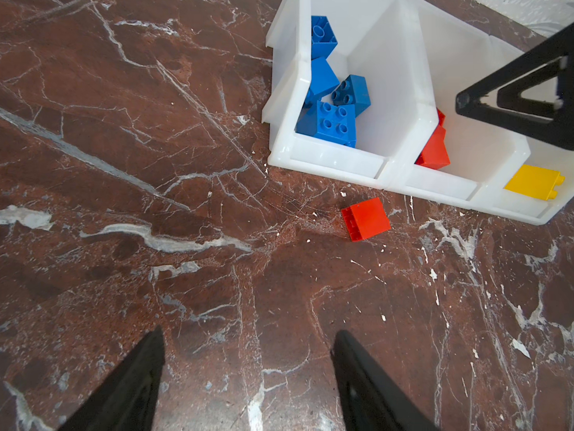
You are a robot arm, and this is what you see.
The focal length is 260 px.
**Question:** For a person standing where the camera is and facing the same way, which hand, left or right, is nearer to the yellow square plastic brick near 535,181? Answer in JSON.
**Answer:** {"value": "right"}

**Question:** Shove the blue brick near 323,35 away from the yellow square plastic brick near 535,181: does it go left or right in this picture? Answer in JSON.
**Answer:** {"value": "left"}

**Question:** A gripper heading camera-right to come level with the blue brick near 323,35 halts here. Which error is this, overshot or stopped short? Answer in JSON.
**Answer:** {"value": "stopped short"}

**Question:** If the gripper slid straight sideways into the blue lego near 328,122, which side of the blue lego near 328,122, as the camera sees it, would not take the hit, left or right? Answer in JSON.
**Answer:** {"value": "right"}

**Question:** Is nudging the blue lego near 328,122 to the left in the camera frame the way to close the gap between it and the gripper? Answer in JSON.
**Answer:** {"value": "yes"}

